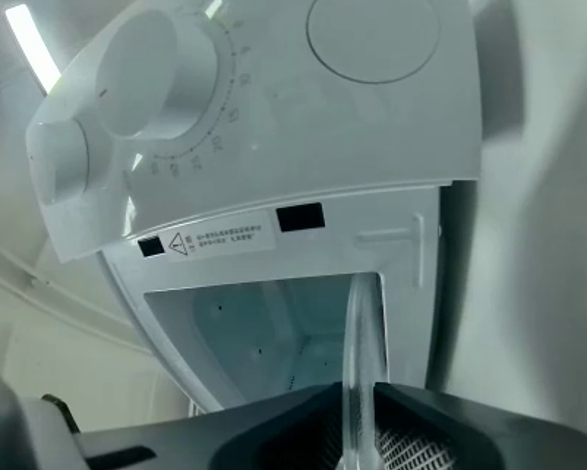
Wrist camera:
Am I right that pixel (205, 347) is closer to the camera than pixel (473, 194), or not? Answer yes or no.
No
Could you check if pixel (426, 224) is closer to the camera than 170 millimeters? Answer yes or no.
Yes
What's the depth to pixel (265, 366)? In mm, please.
333
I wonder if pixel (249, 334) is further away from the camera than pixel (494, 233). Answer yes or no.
Yes
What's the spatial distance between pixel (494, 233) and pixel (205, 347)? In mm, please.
253
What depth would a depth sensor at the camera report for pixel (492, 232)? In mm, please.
71
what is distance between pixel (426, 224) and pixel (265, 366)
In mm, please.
347
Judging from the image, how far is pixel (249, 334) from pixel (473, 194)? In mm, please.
333
